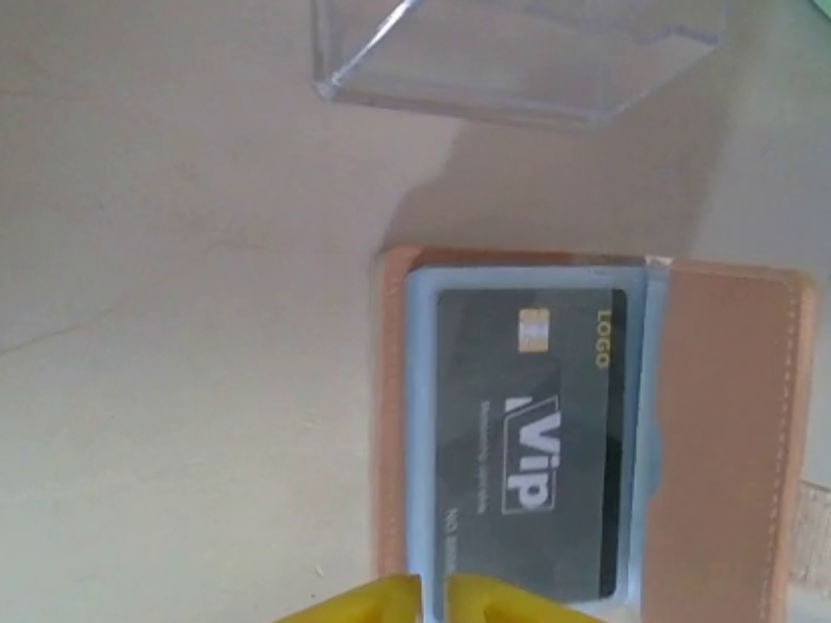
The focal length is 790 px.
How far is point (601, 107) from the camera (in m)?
0.25
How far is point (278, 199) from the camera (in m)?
0.18
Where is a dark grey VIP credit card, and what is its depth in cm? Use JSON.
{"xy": [528, 437], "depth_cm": 19.0}
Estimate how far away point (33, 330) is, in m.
0.15
